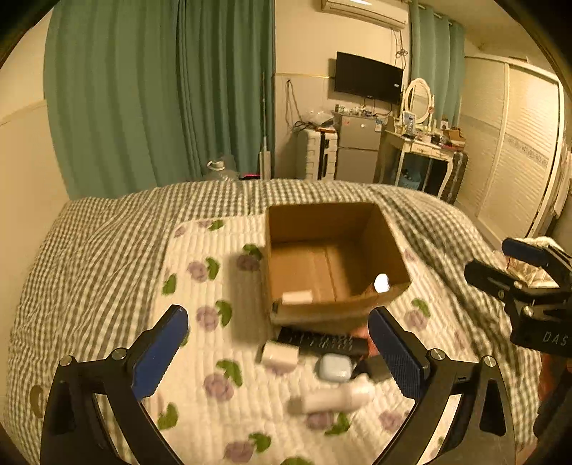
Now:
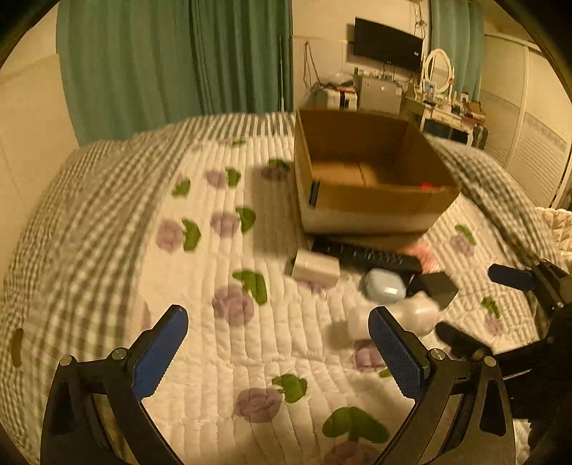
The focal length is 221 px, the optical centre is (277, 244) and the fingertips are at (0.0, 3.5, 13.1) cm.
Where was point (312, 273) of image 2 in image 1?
[276, 363]
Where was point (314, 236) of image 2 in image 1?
[280, 327]
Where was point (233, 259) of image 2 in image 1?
[216, 350]
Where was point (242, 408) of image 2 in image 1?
[228, 455]
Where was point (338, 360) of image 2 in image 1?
[295, 423]
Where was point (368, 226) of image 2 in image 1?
[324, 320]
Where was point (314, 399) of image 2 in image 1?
[275, 449]
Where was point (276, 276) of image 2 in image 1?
[249, 364]
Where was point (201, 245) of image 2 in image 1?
[190, 340]
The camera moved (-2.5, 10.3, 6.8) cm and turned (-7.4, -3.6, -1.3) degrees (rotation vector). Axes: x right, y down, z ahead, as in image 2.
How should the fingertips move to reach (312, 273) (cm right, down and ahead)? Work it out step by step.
In image 1: (276, 363)
Lens distortion: too large to triangulate
Depth ≈ 24.0 cm
Right of the camera = (x - centre x) · depth / focal length = (312 - 277) · 24.0 / 221 = 3.8 cm
Down from the camera = (y - centre y) · depth / focal length = (273 - 244) · 24.0 / 221 = 3.1 cm
Offset = (right, down, depth) - fingertips = (3.8, 3.1, 24.0) - (0.0, 3.5, 13.1) = (3.8, -0.4, 10.9) cm
Would closing now pinch that exact spot? no
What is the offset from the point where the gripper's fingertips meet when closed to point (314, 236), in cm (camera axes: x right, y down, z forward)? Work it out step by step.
In image 1: (280, 327)
Lens distortion: too large to triangulate
Depth ≈ 30.1 cm
Right of the camera = (x - centre x) · depth / focal length = (314 - 277) · 30.1 / 221 = 5.0 cm
Down from the camera = (y - centre y) · depth / focal length = (236 - 244) · 30.1 / 221 = -1.1 cm
Offset = (right, down, depth) - fingertips = (5.0, -1.1, 30.1) - (0.0, 3.5, 13.1) = (5.0, -4.6, 17.0) cm
Would closing now pinch that exact spot? no
